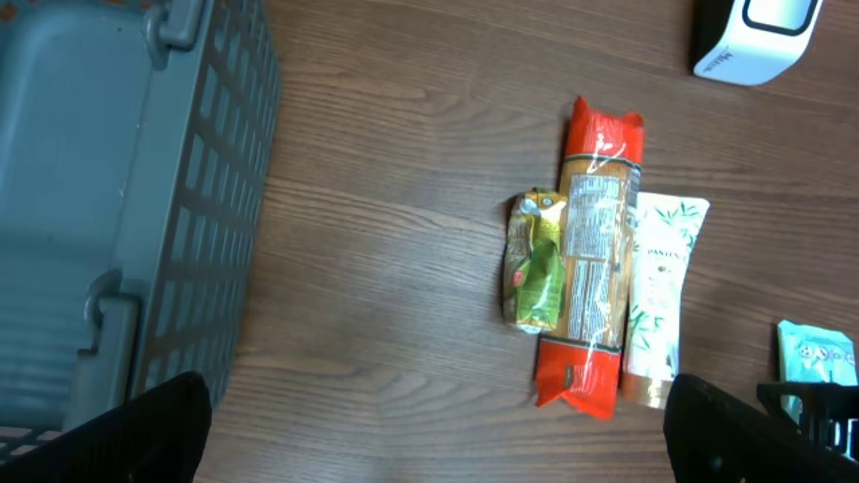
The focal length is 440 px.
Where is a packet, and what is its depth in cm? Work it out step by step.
Position in the image: (534, 270)
Opposite edges: (533, 333), (535, 189)
Size in the image = √((535 - 533)² + (333 - 189)²) = 144 px
Actual size ≈ 12.8 cm
Distance = focal length · actual size / size in the image = 440 · 12.8 / 144 = 39.1 cm
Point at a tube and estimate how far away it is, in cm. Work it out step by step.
Position in the image: (669, 220)
Opposite edges: (650, 406), (673, 196)
Size in the image = √((673 - 650)² + (406 - 196)²) = 211 px
Actual size ≈ 21.0 cm
Distance = focal length · actual size / size in the image = 440 · 21.0 / 211 = 43.8 cm
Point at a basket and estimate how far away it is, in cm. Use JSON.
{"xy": [159, 59], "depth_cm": 16.5}
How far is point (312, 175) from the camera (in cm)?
43.3
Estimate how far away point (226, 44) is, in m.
0.22
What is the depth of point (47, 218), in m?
0.38
